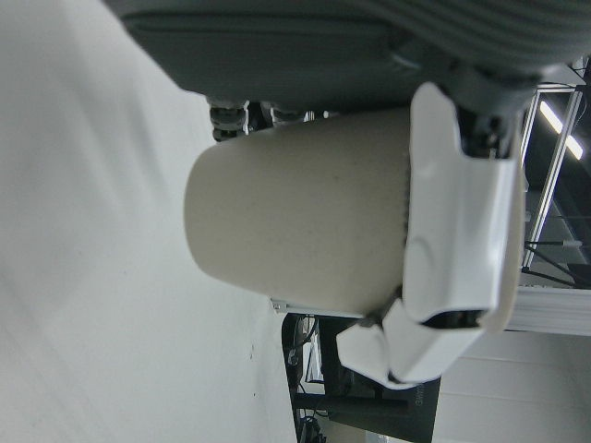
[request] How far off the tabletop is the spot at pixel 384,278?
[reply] approx. 180 mm
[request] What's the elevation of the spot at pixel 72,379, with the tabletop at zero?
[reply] approx. 0 mm
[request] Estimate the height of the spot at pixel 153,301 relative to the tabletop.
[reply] approx. 0 mm
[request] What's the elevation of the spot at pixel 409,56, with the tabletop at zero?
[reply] approx. 184 mm
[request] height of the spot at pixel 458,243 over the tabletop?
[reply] approx. 193 mm
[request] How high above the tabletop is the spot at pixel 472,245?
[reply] approx. 195 mm
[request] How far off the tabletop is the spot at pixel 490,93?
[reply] approx. 196 mm
